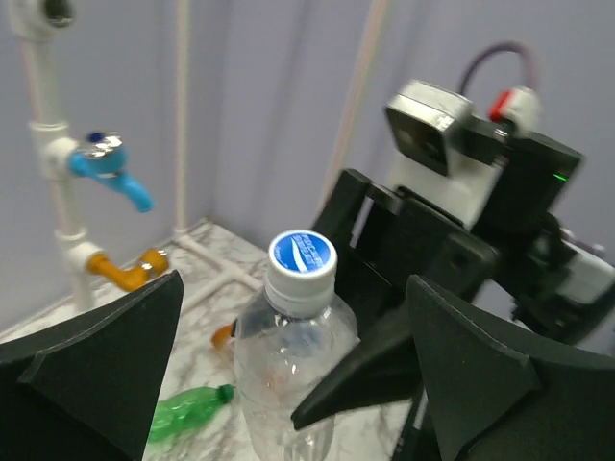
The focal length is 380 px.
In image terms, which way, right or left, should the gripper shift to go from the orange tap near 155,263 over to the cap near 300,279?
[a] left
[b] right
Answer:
b
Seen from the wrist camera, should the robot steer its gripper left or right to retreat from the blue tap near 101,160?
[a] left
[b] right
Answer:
b
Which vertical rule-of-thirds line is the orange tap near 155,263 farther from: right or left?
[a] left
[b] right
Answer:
b
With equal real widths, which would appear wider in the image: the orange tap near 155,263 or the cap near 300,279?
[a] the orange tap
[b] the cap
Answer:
b
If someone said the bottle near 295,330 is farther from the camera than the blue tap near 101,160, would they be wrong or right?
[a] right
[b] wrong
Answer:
b
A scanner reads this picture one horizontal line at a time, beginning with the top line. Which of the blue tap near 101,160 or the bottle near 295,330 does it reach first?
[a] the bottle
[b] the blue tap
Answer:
b
